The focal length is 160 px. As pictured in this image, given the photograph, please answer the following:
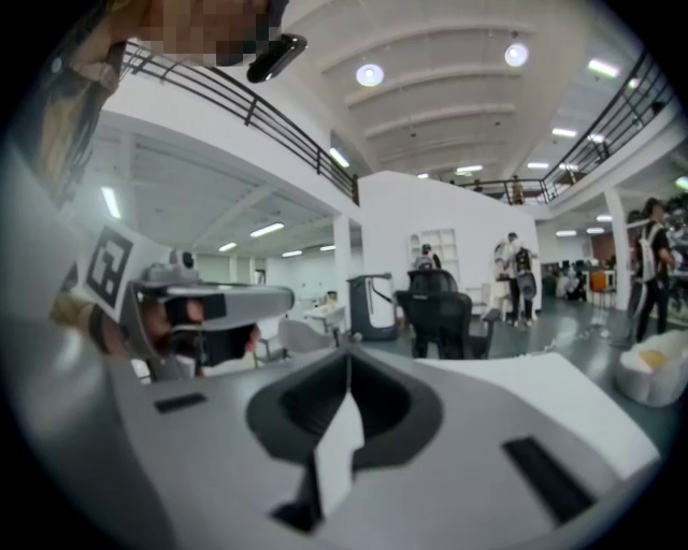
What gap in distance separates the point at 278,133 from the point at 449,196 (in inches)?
129.35

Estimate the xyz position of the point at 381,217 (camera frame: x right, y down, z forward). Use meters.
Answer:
(0.703, -1.195, 3.483)

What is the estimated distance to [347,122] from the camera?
3640 mm

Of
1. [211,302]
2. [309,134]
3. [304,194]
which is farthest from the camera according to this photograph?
[309,134]

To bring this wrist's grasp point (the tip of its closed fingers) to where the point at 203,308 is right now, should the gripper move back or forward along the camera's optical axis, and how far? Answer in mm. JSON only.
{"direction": "back", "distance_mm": 18}

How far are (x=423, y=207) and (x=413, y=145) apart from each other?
3.702 m

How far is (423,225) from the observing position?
304.3cm

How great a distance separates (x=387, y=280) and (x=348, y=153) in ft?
13.708

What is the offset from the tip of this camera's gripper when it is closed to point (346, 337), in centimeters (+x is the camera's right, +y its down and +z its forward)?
(-4.7, 113.1, 260.0)

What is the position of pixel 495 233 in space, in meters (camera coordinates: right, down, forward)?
(2.833, -0.723, 2.476)

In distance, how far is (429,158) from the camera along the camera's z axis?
5.259 meters

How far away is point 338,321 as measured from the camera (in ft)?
9.237

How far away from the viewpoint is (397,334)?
7.998ft

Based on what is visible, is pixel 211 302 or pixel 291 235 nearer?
pixel 211 302

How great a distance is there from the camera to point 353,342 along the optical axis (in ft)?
8.165

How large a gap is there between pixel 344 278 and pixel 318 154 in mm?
2458

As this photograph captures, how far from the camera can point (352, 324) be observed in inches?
100.98

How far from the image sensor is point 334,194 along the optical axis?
290.6 cm

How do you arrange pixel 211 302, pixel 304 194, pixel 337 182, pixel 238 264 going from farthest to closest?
pixel 238 264 → pixel 337 182 → pixel 304 194 → pixel 211 302

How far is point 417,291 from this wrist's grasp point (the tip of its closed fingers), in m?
0.887

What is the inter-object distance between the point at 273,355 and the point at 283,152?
2.691m

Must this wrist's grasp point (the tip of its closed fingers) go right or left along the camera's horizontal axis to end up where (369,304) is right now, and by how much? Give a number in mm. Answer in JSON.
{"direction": "right", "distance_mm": 299}

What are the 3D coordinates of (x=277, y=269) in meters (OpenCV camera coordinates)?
(-3.177, -0.069, 6.769)

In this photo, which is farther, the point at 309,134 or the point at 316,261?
the point at 316,261

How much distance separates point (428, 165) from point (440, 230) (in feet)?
14.691

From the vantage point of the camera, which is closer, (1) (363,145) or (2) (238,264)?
(1) (363,145)

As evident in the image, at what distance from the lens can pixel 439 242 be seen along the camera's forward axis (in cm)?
288.7
